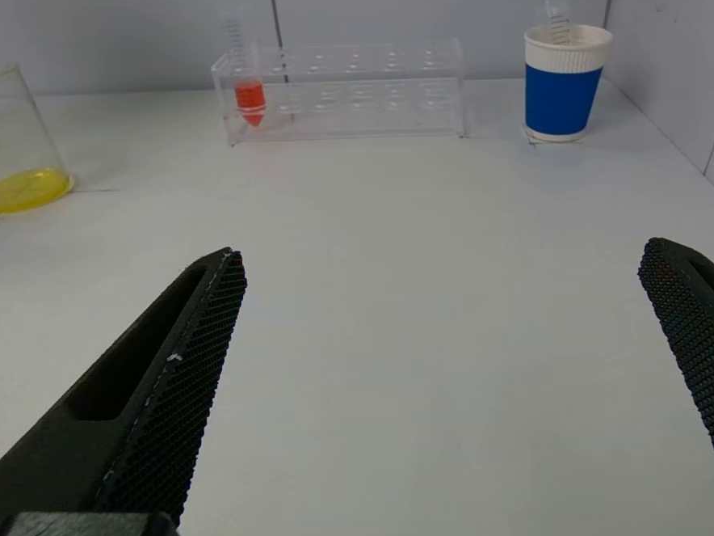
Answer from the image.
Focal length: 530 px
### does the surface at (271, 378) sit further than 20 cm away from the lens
yes

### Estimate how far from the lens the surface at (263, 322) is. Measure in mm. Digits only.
325

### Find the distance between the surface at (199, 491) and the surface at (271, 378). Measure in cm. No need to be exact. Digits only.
7

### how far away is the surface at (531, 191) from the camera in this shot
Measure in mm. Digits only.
425

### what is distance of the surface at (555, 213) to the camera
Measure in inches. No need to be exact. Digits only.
16

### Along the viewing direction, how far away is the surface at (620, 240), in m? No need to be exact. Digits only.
0.36

